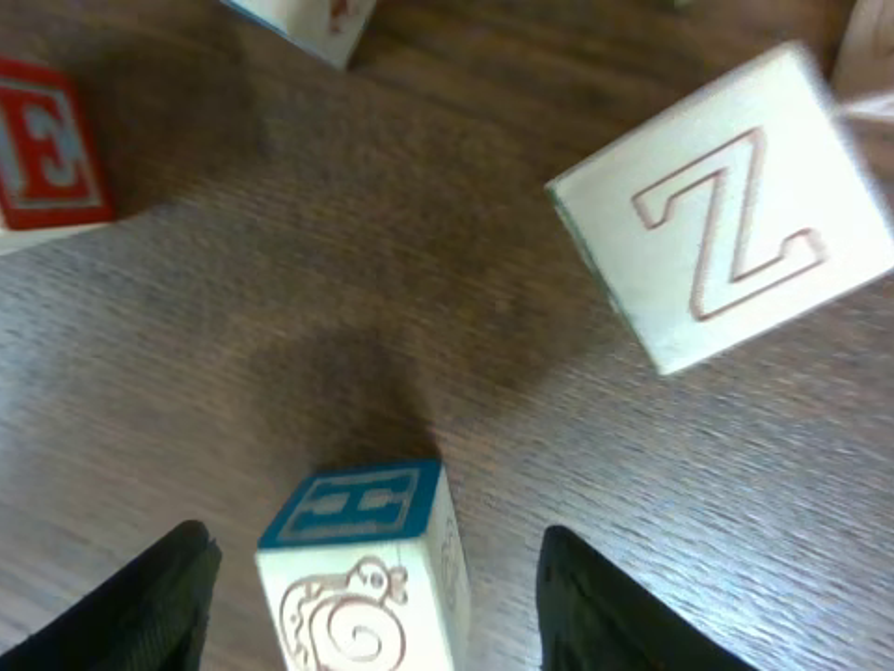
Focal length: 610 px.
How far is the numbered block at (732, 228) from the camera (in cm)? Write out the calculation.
Physical size: about 3.0 cm
Edges: (671, 109), (780, 321)
Size in pixels = sqrt((780 - 671)^2 + (321 - 109)^2) = 238 px
Depth = focal length * physical size / size in pixels = 610 * 3.0 / 238 = 7.7 cm
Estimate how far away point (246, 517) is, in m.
0.137
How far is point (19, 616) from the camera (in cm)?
16.0
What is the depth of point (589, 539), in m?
0.120
